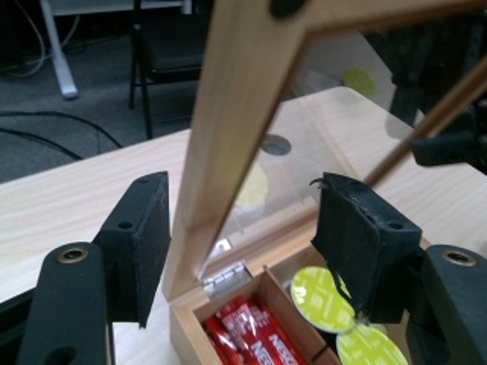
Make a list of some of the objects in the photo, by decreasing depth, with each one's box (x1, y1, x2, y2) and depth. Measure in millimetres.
1. black chair: [129, 0, 210, 138], 1136 mm
2. red coffee packet: [205, 316, 245, 365], 248 mm

